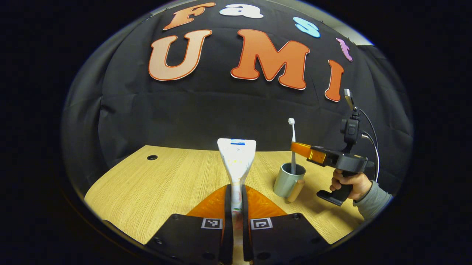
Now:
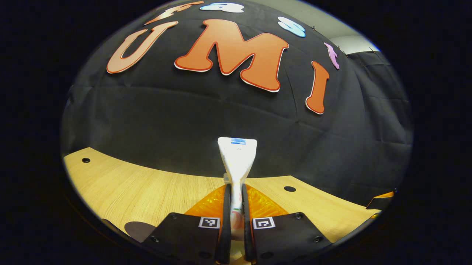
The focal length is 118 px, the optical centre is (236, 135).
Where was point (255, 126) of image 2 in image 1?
[289, 114]
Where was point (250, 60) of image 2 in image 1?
[284, 67]
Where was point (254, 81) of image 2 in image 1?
[288, 84]
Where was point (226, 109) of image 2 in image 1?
[271, 103]
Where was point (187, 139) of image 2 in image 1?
[246, 124]
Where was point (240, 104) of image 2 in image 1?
[280, 99]
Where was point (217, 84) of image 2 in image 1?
[262, 87]
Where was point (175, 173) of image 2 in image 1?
hidden
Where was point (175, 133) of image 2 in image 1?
[237, 121]
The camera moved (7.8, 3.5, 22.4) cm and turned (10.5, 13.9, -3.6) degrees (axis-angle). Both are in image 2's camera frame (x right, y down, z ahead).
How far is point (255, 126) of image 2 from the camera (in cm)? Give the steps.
Match in image 1: (289, 114)
Lens distortion: too large to triangulate
Depth ~ 46.8 cm
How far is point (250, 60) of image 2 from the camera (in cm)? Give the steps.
Match in image 1: (284, 67)
Lens distortion: too large to triangulate
Depth ~ 34.8 cm
